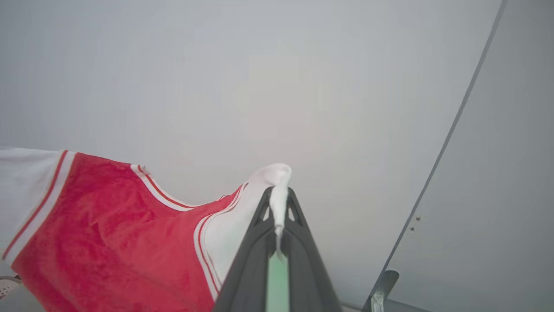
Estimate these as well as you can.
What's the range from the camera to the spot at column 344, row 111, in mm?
394 mm from the camera.
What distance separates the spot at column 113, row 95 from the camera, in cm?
Depth: 51.0 cm.
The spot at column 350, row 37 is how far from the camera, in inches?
13.6 in from the camera.
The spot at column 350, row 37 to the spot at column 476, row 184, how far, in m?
About 0.373 m apart.
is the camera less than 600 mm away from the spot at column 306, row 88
yes
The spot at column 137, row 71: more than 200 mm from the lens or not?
yes
